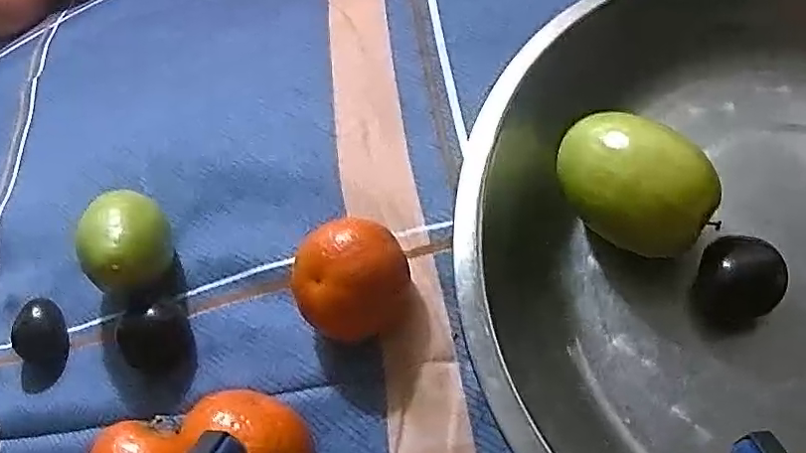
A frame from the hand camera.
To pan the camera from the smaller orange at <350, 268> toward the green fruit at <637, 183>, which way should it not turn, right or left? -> left
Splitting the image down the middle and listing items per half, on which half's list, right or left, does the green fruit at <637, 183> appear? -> right
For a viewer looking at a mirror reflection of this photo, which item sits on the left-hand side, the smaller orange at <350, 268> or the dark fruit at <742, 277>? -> the dark fruit
